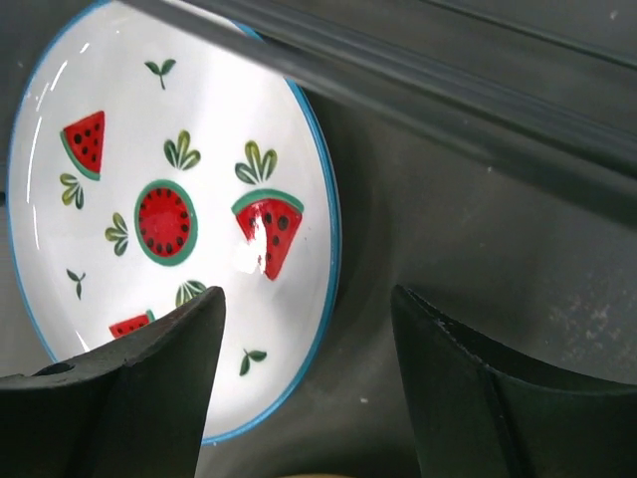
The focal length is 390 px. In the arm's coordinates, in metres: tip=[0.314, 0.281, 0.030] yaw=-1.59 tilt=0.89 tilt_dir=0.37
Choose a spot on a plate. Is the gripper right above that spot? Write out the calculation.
Plate: at (171, 174)
Spot straight below the gripper: (315, 292)
Gap right in the image ≈ -0.079 m
Gap up in the image ≈ 0.049 m
Image right, in the arm's axes = (cos(yaw), sin(yaw)) = (cos(-1.59), sin(-1.59)) = (-0.019, -1.000)
Image up, in the arm's axes = (-sin(yaw), cos(yaw)) = (1.000, -0.019)
Move = gap right × image right + gap up × image up = -0.079 × (-0.019, -1.000) + 0.049 × (1.000, -0.019) = (0.051, 0.078) m
New position = tip + move = (0.314, 0.281) + (0.051, 0.078) = (0.365, 0.359) m
Distance to move = √(0.051² + 0.078²) = 0.093 m
Lined up (within 0.02 m)? 0.093 ≥ 0.02, so no
